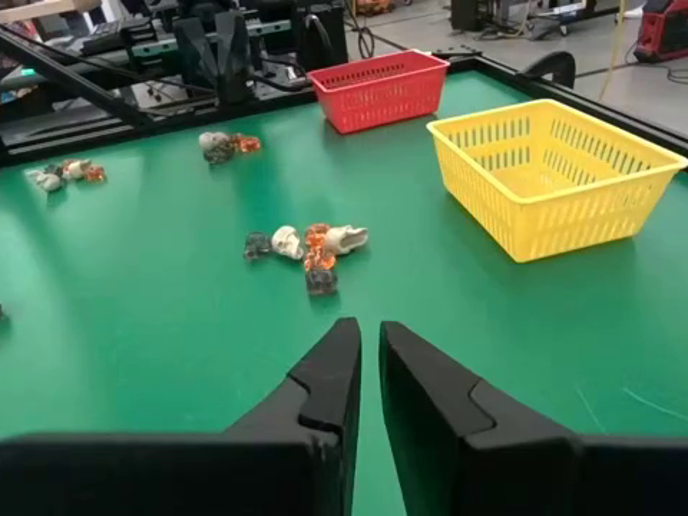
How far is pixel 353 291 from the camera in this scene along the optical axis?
0.37 metres

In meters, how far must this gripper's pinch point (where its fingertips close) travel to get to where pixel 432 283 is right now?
0.27

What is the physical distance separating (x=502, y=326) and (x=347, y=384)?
27.3 centimetres

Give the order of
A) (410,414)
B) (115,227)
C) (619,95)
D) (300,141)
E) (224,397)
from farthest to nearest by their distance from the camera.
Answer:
1. (619,95)
2. (300,141)
3. (115,227)
4. (224,397)
5. (410,414)

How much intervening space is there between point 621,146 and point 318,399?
0.40m

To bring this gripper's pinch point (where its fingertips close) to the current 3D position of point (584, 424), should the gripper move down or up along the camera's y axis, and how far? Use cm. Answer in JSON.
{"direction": "down", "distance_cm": 7.2}

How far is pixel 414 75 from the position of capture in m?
0.61

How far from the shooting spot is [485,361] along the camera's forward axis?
0.982 ft

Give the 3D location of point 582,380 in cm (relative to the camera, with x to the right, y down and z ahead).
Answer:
(14.1, 7.3, 28.0)

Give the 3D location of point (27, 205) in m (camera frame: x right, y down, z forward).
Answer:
(-0.393, -0.065, 0.562)

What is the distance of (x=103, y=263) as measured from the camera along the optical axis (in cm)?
44.5

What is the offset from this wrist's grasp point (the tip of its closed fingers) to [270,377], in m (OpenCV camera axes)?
(-0.056, 0.061, 0.202)

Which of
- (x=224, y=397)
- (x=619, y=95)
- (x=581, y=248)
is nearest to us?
(x=224, y=397)

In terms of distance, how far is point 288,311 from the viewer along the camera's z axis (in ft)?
1.18

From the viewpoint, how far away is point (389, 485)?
0.783 feet

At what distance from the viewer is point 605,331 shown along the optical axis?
12.05 inches

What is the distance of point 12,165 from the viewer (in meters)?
0.68

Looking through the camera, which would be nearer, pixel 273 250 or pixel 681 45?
pixel 273 250

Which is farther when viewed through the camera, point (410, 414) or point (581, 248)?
point (581, 248)

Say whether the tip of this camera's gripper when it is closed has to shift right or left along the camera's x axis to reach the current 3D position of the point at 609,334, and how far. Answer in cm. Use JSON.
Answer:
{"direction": "right", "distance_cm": 16.4}

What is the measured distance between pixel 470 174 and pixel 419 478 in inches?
12.73

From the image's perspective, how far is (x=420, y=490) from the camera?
7.9 centimetres

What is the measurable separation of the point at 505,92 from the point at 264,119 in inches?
14.22

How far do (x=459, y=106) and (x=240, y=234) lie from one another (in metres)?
0.40

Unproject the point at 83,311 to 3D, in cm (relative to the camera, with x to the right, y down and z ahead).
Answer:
(-22.2, 4.6, 38.9)

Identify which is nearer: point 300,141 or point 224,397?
point 224,397

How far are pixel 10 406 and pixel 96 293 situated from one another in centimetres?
11.9
